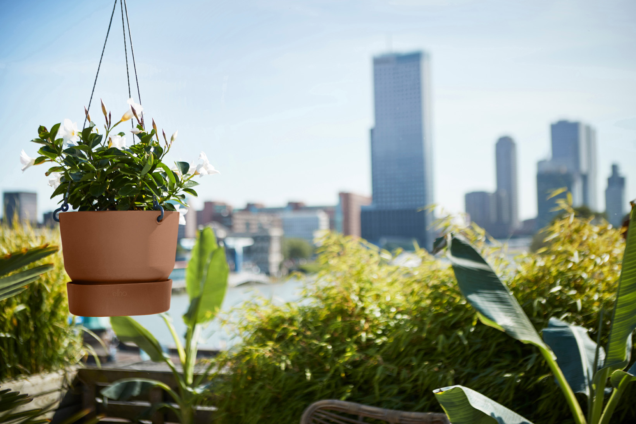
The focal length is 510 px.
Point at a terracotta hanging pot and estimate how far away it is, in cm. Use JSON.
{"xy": [119, 261], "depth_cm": 105.3}
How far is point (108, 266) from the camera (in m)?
1.05
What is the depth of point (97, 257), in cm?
104.9
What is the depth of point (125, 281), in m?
1.07
